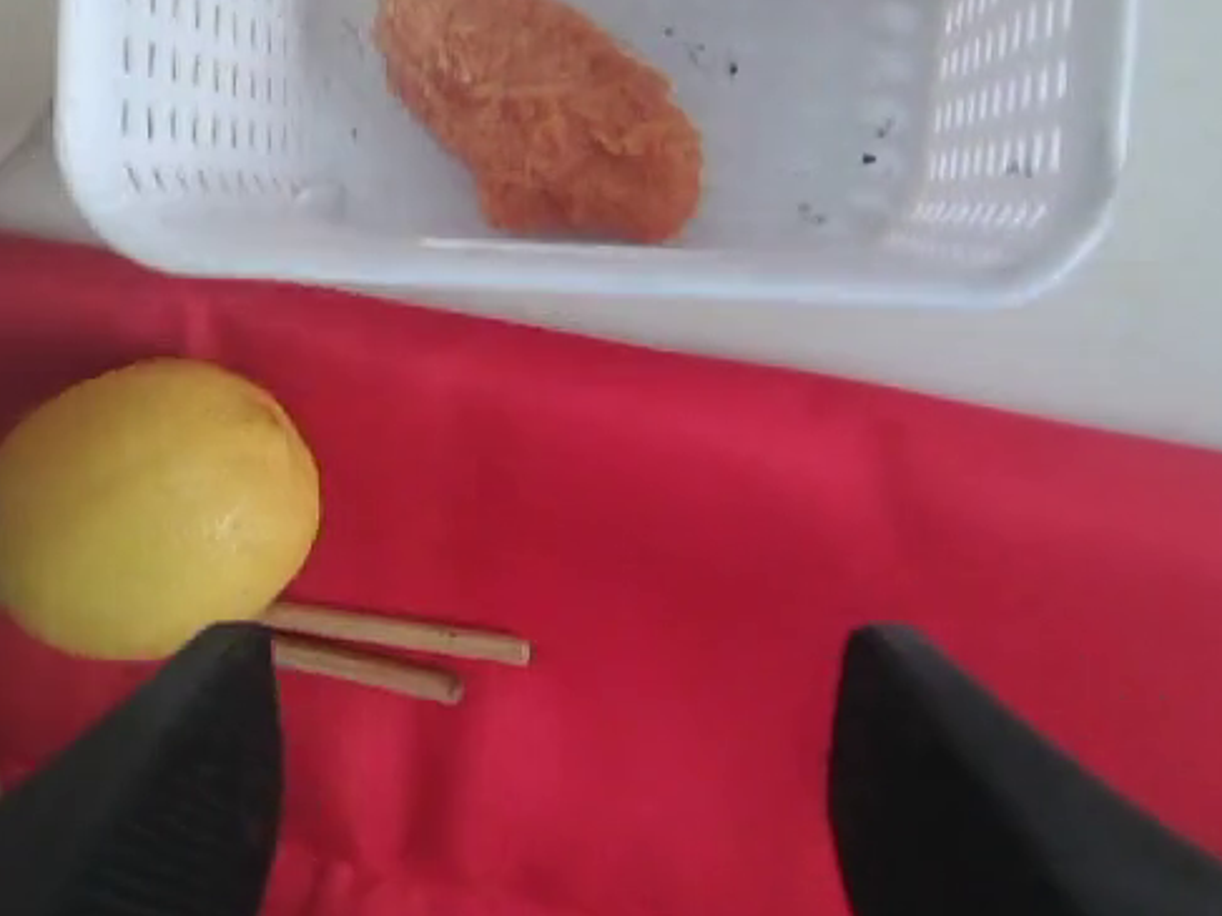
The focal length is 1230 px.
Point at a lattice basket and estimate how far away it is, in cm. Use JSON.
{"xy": [904, 94], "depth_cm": 24.6}
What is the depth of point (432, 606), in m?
0.26
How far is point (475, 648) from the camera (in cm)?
26.2
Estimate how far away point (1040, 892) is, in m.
0.08
